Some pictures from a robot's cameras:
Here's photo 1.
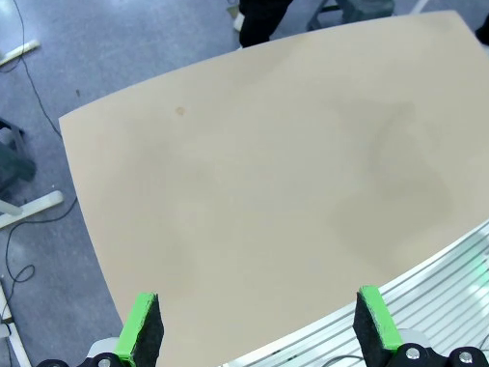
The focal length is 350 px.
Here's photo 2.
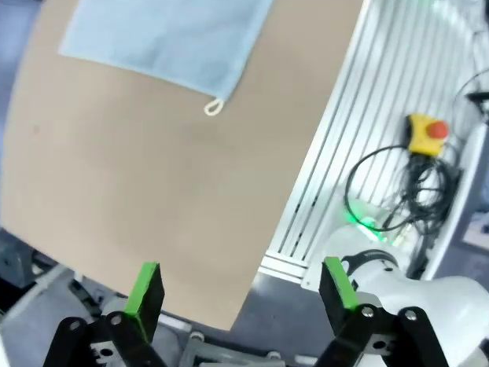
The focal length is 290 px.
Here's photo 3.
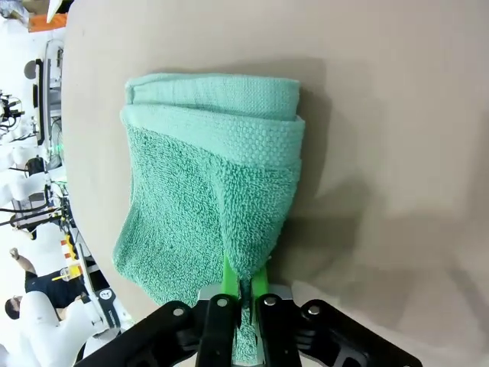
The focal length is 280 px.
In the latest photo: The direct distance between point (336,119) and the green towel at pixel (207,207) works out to 9 centimetres.
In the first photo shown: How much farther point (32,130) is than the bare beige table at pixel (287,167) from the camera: 91 centimetres.
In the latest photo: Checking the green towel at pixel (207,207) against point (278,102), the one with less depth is point (278,102).
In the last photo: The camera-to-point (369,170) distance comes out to 10 centimetres.
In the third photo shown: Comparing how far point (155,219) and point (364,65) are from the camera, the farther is point (155,219).
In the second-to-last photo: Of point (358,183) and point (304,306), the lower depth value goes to point (358,183).
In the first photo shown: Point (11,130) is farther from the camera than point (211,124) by 77 centimetres.
